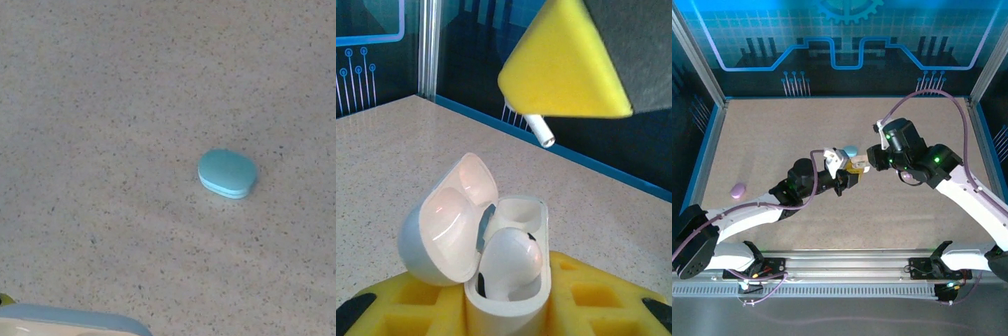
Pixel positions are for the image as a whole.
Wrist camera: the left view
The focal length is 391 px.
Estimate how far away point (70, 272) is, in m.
0.403
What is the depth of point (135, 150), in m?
0.440
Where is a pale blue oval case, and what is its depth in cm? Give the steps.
Location: (227, 173)
Edges: (199, 160), (254, 185)
Size in pixels = sqrt((254 - 199)^2 + (185 - 160)^2) = 60 px
Actual size: about 6.0 cm
Depth = focal length * actual size / size in pixels = 391 * 6.0 / 60 = 39.1 cm
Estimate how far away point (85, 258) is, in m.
0.405
